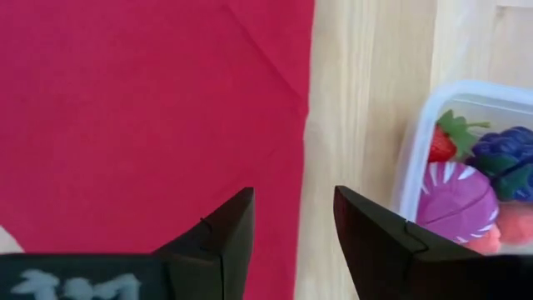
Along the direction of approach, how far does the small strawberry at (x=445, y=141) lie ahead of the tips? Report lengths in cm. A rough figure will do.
approximately 7 cm
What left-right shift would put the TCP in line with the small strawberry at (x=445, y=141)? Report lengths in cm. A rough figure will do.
right 11 cm
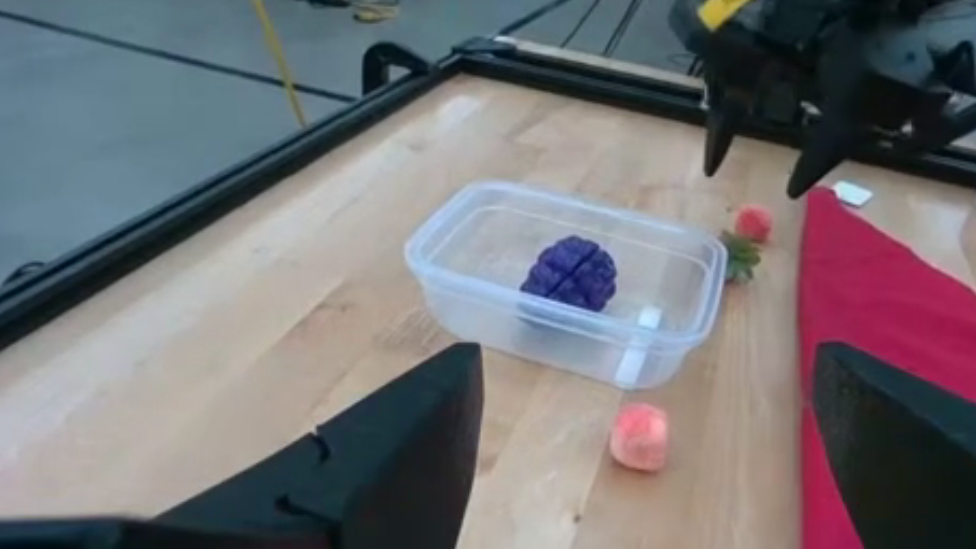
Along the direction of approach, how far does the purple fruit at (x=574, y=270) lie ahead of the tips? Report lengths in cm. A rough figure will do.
approximately 28 cm
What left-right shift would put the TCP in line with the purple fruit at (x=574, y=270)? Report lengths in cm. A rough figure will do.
left 2 cm
